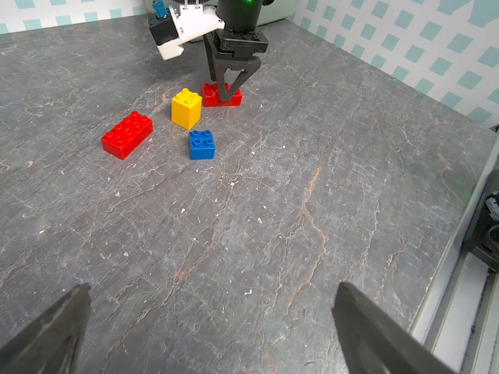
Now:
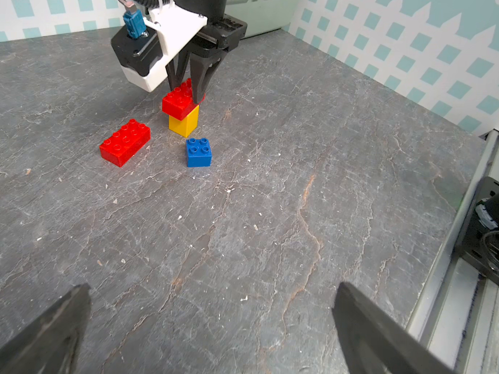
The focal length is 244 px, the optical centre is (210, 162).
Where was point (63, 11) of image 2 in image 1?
[64, 2]
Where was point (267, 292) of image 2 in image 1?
[272, 285]
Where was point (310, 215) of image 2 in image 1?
[315, 209]
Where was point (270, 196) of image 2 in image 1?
[274, 189]
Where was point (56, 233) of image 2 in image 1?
[58, 226]
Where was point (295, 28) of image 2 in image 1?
[300, 18]
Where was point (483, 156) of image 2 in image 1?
[494, 148]
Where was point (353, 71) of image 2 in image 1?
[359, 62]
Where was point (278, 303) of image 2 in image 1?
[283, 296]
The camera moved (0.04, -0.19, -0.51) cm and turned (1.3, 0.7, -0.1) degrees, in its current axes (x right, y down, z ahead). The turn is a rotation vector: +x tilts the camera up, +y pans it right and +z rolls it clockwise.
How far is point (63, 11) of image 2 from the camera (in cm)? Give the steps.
Match in image 1: (64, 2)
Lens distortion: small, but non-square pixels can throw off triangulation
Estimated depth ≈ 52.4 cm
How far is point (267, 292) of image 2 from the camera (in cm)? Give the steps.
Match in image 1: (272, 285)
Lens distortion: small, but non-square pixels can throw off triangulation
Estimated depth ≈ 23.6 cm
